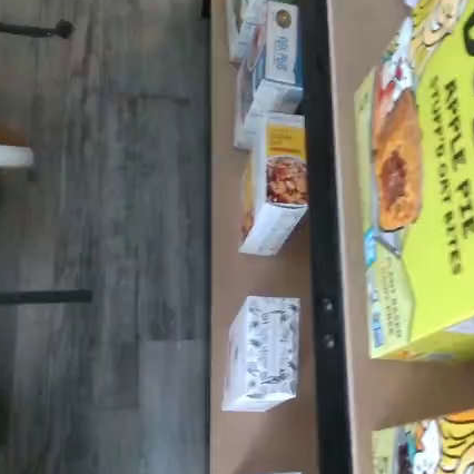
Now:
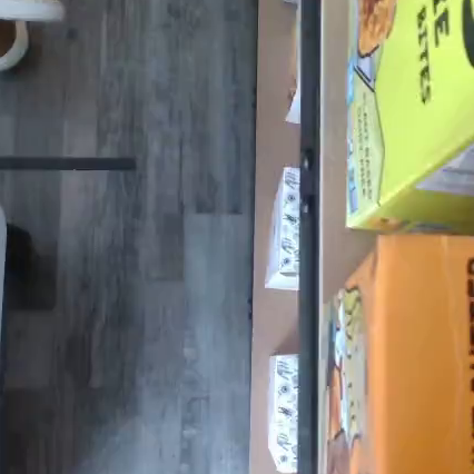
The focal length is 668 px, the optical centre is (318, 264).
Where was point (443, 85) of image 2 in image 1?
[473, 265]
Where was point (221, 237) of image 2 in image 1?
[177, 363]
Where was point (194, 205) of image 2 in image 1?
[149, 333]
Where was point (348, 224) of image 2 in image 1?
[373, 355]
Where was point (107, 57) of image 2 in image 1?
[66, 196]
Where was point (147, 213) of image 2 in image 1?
[103, 342]
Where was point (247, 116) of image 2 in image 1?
[200, 248]
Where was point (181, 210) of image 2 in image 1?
[137, 338]
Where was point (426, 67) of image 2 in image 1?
[456, 250]
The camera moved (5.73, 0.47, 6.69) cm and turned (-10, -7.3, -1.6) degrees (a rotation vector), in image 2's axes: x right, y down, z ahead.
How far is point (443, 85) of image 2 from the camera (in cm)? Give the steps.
Same point in image 1: (473, 265)
Lens distortion: small
Corrected for the turn = (473, 265) rotated by (10, 7.3, 1.6) degrees = (571, 151)
Disparity in x = 571 - 443 = 128 px
Pixels from centre = 571 - 318 = 253 px
Depth = (focal length * move right - pixels from centre * move ahead) / disparity = (668 * 5.73 - 253 * 6.69) / 128 = (3827.64 - 1692.57) / 128 = 2135.07 / 128 = 16.7 cm
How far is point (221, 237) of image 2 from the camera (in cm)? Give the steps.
Same point in image 1: (177, 363)
Lens distortion: small
Corrected for the turn = (177, 363) rotated by (10, 7.3, 1.6) degrees = (264, 242)
Disparity in x = 264 - 221 = 43 px
Pixels from centre = 264 - 318 = -54 px
Depth = (focal length * move right - pixels from centre * move ahead) / disparity = (668 * 5.73 - (-54) * 6.69) / 43 = (3827.64 - (-361.26)) / 43 = 4188.9 / 43 = 97.4 cm
